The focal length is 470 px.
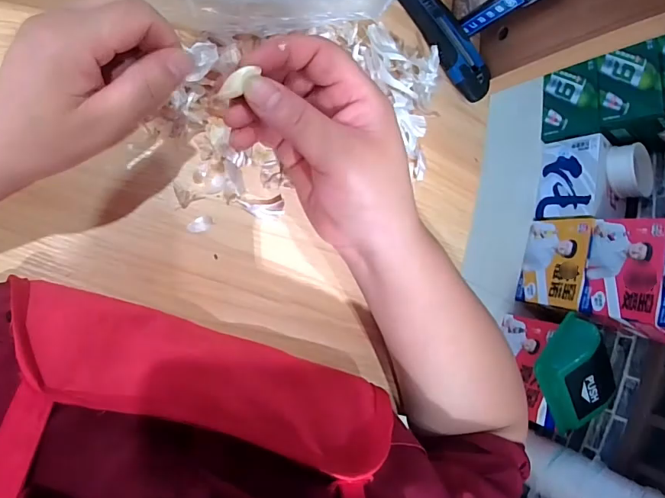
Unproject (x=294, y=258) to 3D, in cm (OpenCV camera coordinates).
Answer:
(-2.6, 0.6, 31.6)

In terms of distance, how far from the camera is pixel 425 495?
0.240 meters

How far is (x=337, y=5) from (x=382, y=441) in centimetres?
25.6

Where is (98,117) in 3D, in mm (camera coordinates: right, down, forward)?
(-95, -59, 176)

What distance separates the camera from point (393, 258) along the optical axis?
256 millimetres

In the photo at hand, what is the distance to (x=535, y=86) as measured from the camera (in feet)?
4.813

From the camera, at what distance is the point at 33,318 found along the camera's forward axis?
18.6 cm

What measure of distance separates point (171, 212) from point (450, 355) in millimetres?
199

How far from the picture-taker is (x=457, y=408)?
0.996 feet

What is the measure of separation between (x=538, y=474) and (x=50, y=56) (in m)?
1.392

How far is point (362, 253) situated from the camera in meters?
0.262

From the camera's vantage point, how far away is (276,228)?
308mm

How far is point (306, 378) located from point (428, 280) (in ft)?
0.296

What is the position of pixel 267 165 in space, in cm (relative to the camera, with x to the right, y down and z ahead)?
(-4.1, -5.5, 30.5)

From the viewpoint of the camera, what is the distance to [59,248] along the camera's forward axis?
0.253 meters

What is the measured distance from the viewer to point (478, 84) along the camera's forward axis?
0.361 metres
